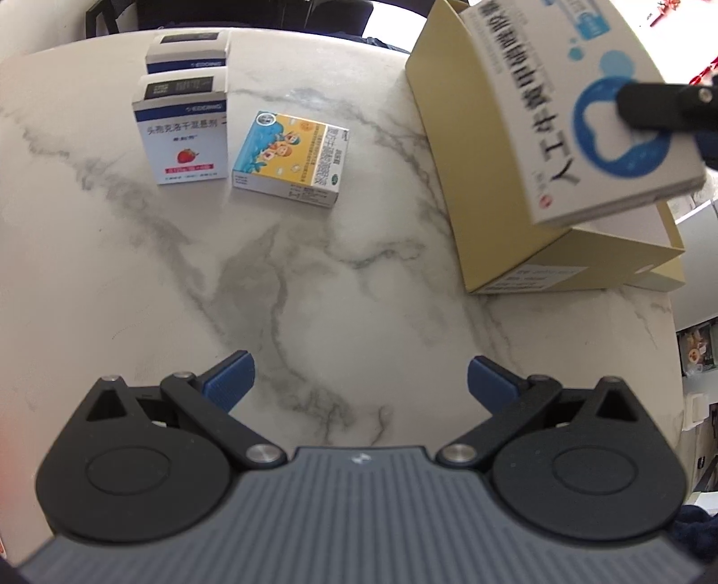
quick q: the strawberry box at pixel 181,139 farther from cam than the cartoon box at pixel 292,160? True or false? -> false
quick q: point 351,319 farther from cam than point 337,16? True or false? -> false
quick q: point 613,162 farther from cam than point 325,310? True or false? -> false
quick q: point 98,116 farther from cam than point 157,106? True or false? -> true
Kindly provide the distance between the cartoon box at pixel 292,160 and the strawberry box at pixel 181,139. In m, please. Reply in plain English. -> I get 0.08 m.
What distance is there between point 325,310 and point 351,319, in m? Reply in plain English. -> My estimate is 0.02 m.
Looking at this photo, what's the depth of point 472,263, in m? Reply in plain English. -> Somewhere near 0.24 m.
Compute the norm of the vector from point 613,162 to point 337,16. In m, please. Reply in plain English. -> Best guess: 1.04 m.
